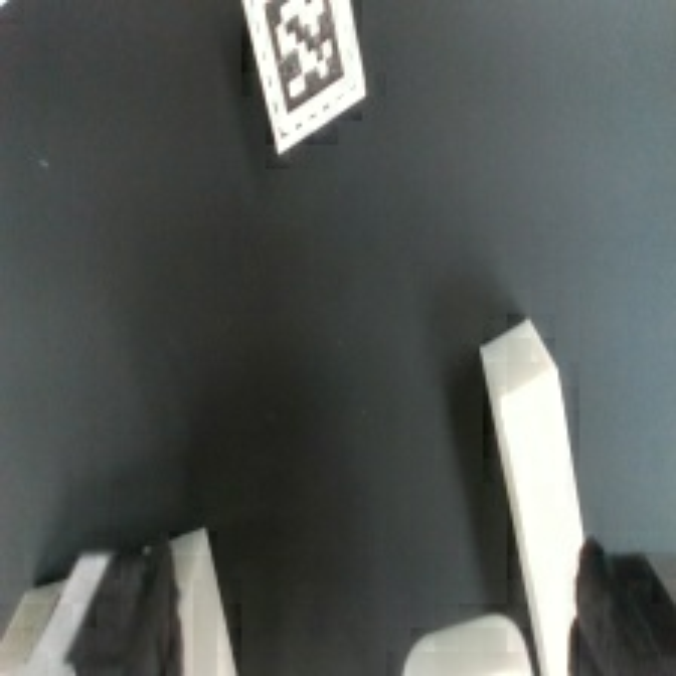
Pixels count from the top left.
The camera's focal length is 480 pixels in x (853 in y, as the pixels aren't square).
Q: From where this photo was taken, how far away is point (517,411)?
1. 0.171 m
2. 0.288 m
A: 1.
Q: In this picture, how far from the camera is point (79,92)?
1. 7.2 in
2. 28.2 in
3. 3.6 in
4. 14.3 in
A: 1.
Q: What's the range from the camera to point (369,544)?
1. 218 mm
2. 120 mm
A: 1.
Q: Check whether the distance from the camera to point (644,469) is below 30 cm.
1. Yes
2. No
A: 1.
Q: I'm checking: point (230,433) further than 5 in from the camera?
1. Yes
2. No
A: 1.
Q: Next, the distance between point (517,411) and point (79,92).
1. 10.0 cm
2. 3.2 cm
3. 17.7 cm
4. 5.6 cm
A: 3.
